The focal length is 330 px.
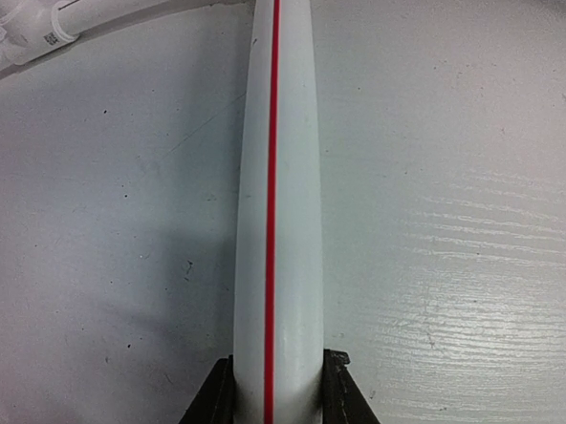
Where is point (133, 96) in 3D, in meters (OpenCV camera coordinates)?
(-0.075, -0.057, 0.144)

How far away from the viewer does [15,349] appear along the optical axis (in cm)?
11.4

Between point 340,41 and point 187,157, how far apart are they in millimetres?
86

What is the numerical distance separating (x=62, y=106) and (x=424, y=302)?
20.8cm

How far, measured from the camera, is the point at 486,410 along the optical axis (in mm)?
80

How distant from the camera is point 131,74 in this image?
150 millimetres

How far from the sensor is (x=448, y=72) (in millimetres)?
119

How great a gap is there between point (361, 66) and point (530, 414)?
152mm

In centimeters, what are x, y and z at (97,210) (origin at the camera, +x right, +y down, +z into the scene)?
(-8.1, 0.0, 12.7)

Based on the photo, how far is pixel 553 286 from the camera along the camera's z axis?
0.285 ft

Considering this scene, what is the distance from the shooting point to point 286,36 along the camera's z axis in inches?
4.61

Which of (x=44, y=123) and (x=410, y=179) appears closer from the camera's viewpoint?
(x=410, y=179)

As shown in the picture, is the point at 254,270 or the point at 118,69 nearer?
the point at 254,270

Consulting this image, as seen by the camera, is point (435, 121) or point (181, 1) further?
point (181, 1)

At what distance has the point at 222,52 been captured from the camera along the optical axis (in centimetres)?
14.3

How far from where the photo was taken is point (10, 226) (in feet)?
0.45

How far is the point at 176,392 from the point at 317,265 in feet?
0.22

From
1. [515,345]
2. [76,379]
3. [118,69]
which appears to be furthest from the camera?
[118,69]

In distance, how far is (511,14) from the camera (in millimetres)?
125

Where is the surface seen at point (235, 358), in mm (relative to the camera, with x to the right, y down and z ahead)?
(-13, 41, 84)

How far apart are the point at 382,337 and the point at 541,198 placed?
80mm

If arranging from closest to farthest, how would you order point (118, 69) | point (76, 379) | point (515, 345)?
point (515, 345)
point (76, 379)
point (118, 69)

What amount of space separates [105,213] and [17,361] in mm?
93
